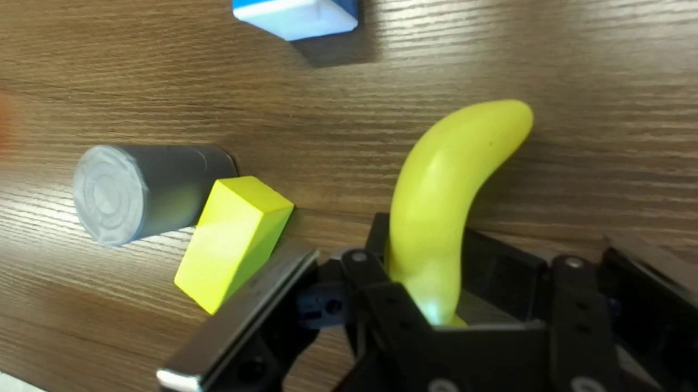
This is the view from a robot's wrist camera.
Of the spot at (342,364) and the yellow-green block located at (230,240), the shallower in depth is the spot at (342,364).
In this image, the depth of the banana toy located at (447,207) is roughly 5.4 inches.
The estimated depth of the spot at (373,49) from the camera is 7.4 inches.
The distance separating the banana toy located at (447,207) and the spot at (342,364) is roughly 2.5 inches.
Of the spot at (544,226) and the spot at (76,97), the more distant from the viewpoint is the spot at (76,97).
